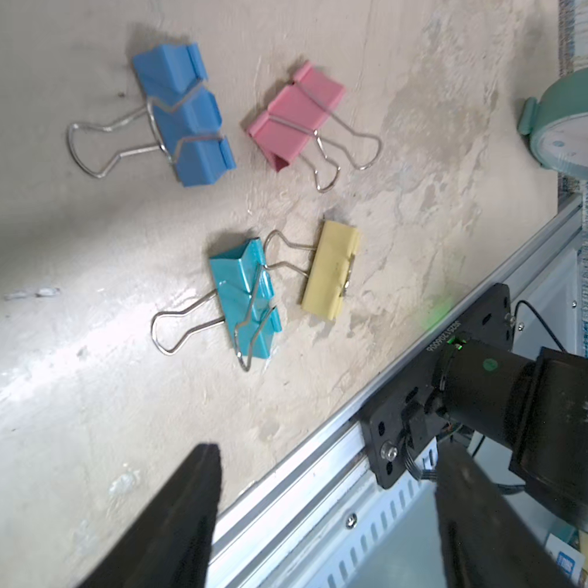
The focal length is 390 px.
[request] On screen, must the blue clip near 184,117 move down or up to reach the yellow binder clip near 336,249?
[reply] down
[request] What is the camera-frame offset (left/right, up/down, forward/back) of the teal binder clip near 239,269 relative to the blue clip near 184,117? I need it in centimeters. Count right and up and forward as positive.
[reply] 1.6, -5.7, 2.2
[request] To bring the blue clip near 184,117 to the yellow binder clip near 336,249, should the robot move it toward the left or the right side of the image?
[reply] right
